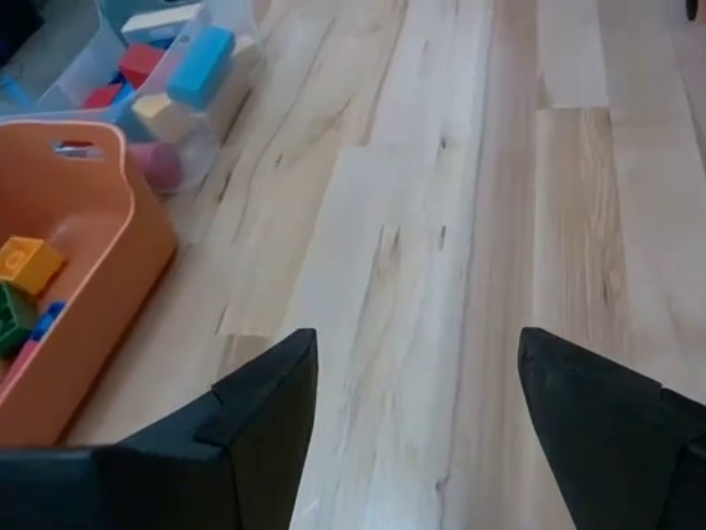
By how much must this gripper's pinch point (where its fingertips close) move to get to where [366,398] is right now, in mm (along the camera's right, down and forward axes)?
(-8, 44, 118)

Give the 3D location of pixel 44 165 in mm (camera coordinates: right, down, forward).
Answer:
(-204, -66, 322)

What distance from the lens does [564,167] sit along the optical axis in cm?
27.5

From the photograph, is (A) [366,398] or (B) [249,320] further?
(B) [249,320]

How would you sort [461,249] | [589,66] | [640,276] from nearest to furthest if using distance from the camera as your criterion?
1. [640,276]
2. [461,249]
3. [589,66]

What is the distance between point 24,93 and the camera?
2573mm

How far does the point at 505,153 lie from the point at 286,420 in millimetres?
257

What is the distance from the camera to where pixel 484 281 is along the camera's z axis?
0.25m

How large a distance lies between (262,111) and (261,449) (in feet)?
1.18

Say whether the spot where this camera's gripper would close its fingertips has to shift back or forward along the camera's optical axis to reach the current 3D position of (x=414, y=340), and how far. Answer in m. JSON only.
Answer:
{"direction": "forward", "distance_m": 0.129}

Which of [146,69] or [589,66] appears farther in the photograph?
[146,69]

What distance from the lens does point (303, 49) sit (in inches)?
16.87

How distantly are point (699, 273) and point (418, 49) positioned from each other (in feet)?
0.87

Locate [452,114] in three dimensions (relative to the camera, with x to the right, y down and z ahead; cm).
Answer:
(6.9, -10.4, 32.7)

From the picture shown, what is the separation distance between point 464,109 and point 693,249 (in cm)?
16.9

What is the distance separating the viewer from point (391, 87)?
36.2 cm

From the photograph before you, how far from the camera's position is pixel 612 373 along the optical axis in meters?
0.08

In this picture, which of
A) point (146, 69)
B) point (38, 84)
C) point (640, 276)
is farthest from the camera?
point (38, 84)

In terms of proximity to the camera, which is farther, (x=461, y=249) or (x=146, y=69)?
(x=146, y=69)

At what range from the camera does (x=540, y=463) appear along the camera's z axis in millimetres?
191

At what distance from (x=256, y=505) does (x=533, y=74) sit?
0.34 m

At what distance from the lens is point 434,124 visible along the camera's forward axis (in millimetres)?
326

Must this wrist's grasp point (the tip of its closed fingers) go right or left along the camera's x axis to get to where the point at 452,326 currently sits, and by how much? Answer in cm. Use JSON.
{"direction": "right", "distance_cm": 3.5}

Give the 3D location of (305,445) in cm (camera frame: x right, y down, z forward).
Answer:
(-0.9, 3.5, 9.3)

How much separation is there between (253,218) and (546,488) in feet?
0.75

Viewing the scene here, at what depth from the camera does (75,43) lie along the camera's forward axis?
2.80 m

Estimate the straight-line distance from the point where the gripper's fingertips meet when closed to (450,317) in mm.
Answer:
135
